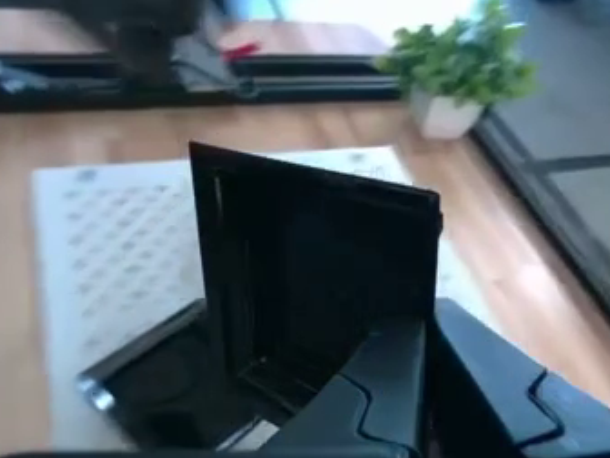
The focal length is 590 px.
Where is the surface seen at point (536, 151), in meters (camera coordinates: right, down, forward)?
(0.921, -0.308, 2.257)

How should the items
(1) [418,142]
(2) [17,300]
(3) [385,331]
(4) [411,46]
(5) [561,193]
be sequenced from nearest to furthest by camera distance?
(3) [385,331] → (2) [17,300] → (4) [411,46] → (1) [418,142] → (5) [561,193]

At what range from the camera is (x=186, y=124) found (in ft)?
2.097

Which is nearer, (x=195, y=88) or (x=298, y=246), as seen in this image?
(x=298, y=246)

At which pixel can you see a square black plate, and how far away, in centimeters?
(311, 277), 12.8 centimeters

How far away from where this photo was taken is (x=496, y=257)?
59.0cm

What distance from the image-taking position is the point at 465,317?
94mm

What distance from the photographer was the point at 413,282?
0.355 feet

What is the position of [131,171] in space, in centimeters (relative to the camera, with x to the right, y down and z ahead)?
(-9.9, -3.3, 35.9)

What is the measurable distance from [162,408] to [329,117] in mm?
495

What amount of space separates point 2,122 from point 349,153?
36.2 cm

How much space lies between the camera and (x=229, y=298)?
138mm

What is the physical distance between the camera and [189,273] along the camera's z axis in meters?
0.318

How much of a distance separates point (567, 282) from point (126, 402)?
0.476 meters

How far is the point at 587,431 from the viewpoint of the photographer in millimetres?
57

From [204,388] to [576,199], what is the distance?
2115 millimetres

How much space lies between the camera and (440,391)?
0.090 meters

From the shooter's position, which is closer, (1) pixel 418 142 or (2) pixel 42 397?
(2) pixel 42 397
